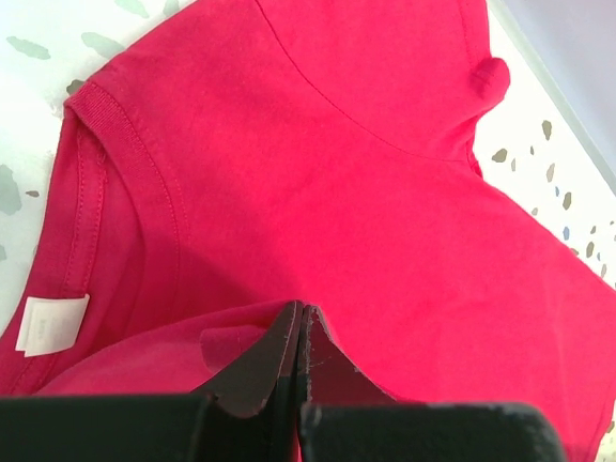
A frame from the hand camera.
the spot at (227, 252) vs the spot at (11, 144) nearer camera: the spot at (11, 144)
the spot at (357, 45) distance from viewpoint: 27 centimeters
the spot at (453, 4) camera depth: 30 centimeters
